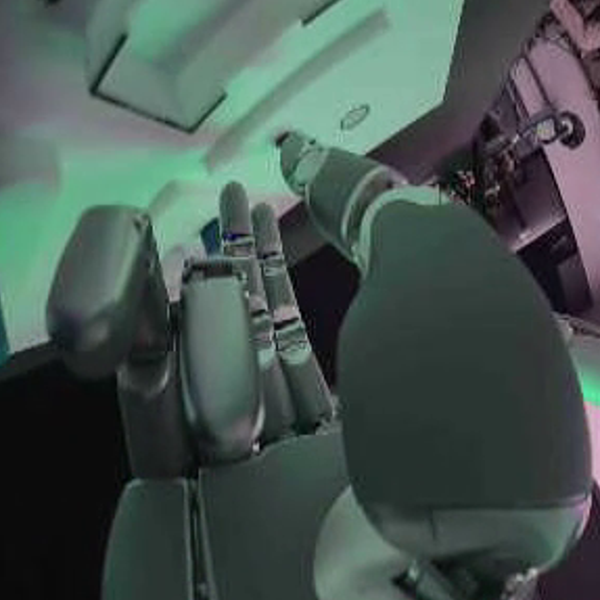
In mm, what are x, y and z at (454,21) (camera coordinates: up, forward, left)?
(132, 115, -88)

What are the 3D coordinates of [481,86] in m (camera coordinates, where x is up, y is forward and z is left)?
(0.188, 0.230, -0.197)

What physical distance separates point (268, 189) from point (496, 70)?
25.8 cm

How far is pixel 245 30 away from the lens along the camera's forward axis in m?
0.066

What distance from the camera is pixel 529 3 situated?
0.363ft

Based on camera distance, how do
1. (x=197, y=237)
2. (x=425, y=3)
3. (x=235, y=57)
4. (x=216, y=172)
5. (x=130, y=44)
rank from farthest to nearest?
(x=197, y=237)
(x=216, y=172)
(x=425, y=3)
(x=235, y=57)
(x=130, y=44)

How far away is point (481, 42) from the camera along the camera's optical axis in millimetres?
147

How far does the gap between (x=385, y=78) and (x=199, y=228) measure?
15.5 cm

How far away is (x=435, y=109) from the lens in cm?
23.5

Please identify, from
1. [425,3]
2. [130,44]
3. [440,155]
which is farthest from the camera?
[440,155]

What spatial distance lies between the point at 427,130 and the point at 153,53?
0.315 metres

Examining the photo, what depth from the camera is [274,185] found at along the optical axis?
208mm

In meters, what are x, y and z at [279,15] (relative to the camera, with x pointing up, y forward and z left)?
(0.065, 0.065, 0.008)

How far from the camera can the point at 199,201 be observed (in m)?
0.173

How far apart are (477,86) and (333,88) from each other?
21.8 cm

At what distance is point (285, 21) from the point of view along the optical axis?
6.8cm

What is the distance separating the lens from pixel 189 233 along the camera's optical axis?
200 mm

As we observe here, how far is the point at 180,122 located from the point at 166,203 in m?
0.080

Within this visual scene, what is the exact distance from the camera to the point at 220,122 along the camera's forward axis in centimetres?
12.1

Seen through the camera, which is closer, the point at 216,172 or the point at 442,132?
the point at 216,172

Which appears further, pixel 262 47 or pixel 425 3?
pixel 425 3

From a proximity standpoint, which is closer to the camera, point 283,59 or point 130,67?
point 130,67

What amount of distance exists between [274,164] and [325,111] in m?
0.045
